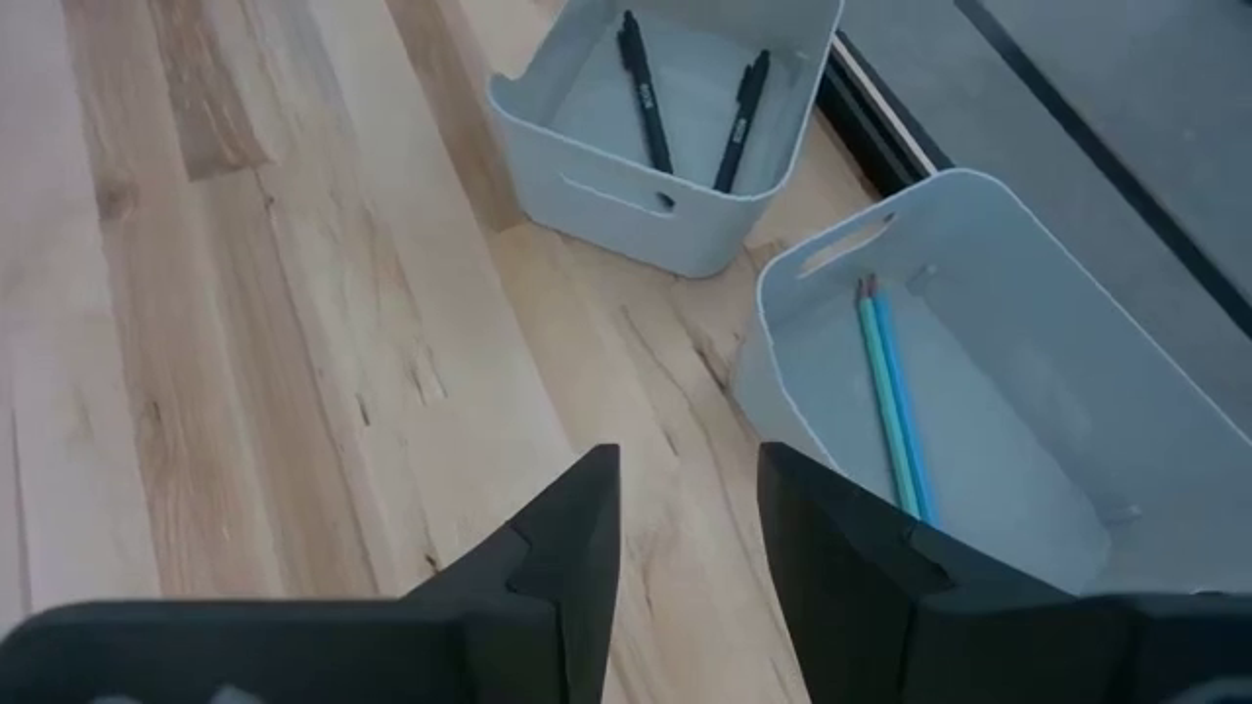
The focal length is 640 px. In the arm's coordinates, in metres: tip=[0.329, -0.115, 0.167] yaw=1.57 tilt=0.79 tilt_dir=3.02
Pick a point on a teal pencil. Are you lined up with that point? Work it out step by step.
Teal pencil: at (889, 399)
Where the gripper would land if it went straight down: (603, 568)
Offset right in the picture ~ 0.140 m
Offset up in the picture ~ 0.080 m
Picture right, in the arm's axes = (cos(yaw), sin(yaw)) = (cos(1.57), sin(1.57)) = (0.001, 1.000)
Picture up, in the arm's axes = (-sin(yaw), cos(yaw)) = (-1.000, 0.001)
Move = offset right * picture right + offset up * picture up = 0.140 * (0.001, 1.000) + 0.080 * (-1.000, 0.001) = (-0.080, 0.140) m
New position = tip + move = (0.329, -0.115) + (-0.080, 0.140) = (0.249, 0.025) m
Length of the move = sqrt((-0.080)**2 + 0.140**2) = 0.161 m
Lined up (within 0.02 m)? 0.161 >= 0.02, so no
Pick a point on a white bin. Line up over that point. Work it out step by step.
White bin: at (1088, 458)
Where the gripper would land if it went straight down: (603, 568)
Offset right in the picture ~ 0.230 m
Offset up in the picture ~ 0.050 m
Picture right, in the arm's axes = (cos(yaw), sin(yaw)) = (cos(1.57), sin(1.57)) = (0.001, 1.000)
Picture up, in the arm's axes = (-sin(yaw), cos(yaw)) = (-1.000, 0.001)
Move = offset right * picture right + offset up * picture up = 0.230 * (0.001, 1.000) + 0.050 * (-1.000, 0.001) = (-0.050, 0.230) m
New position = tip + move = (0.329, -0.115) + (-0.050, 0.230) = (0.279, 0.115) m
Length of the move = sqrt((-0.050)**2 + 0.230**2) = 0.235 m
Lined up before the move (within 0.02 m)? 0.235 >= 0.02, so no
